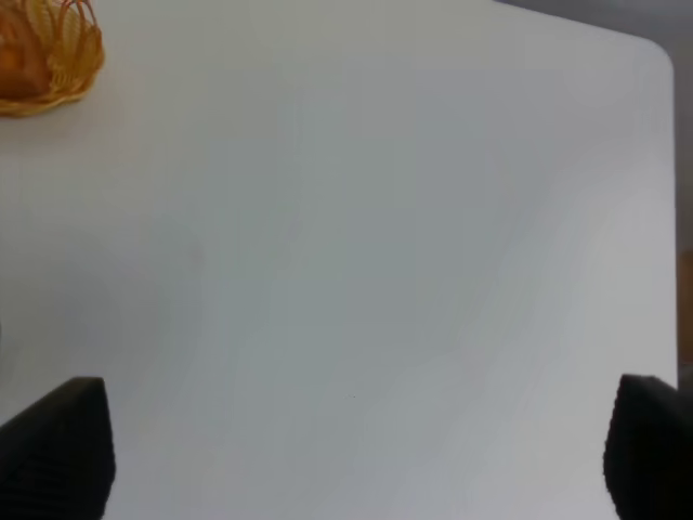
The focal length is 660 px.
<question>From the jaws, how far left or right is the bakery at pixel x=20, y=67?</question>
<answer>21.4 cm to the left</answer>
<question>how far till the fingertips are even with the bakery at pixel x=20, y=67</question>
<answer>37.4 cm</answer>
